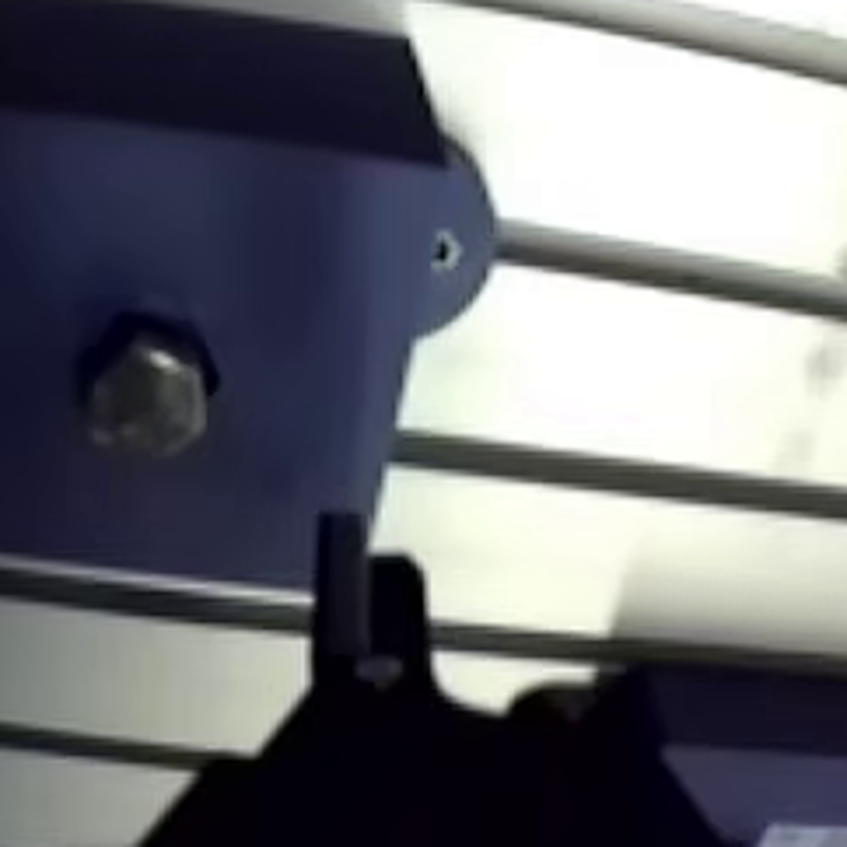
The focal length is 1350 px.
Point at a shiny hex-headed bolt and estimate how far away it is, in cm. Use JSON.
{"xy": [148, 383], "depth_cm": 18.4}
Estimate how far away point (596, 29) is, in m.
0.241
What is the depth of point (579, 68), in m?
0.242
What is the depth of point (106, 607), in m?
0.305
